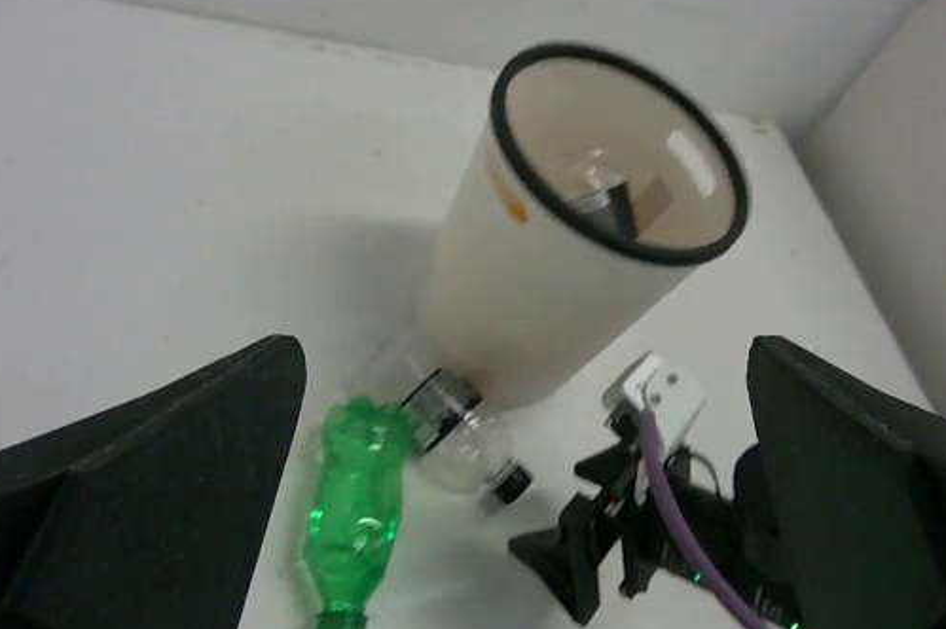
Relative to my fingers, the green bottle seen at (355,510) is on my left.
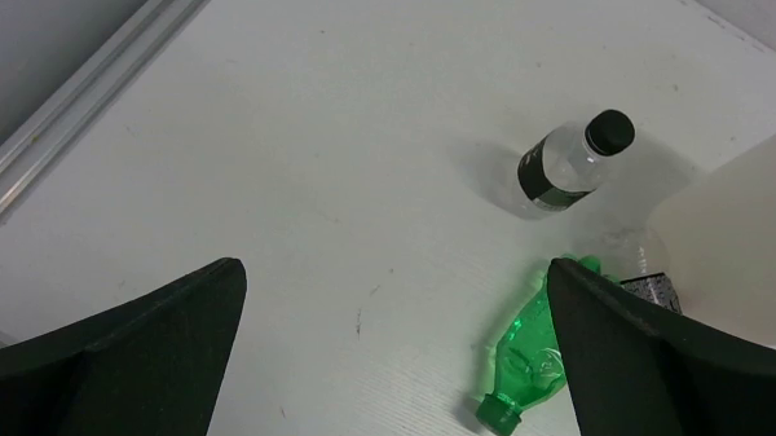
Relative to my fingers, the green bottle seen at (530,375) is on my right.
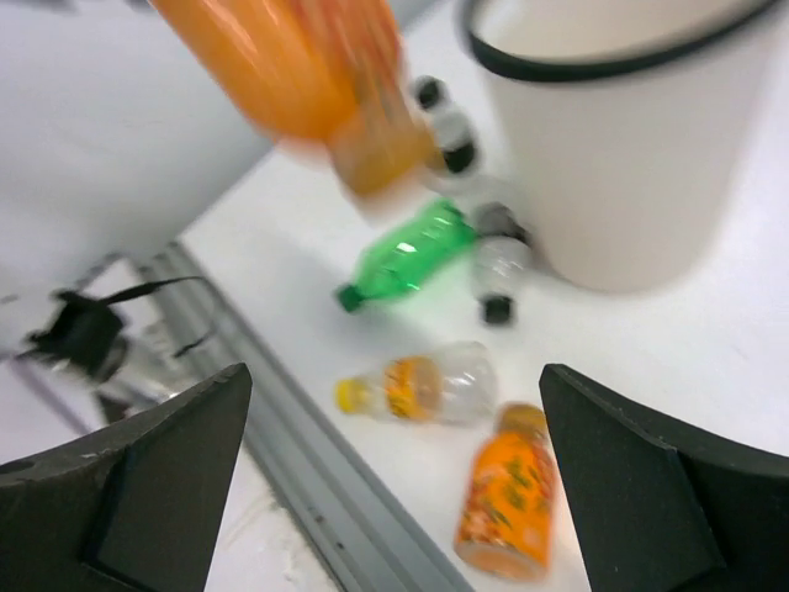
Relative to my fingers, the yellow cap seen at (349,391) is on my left.
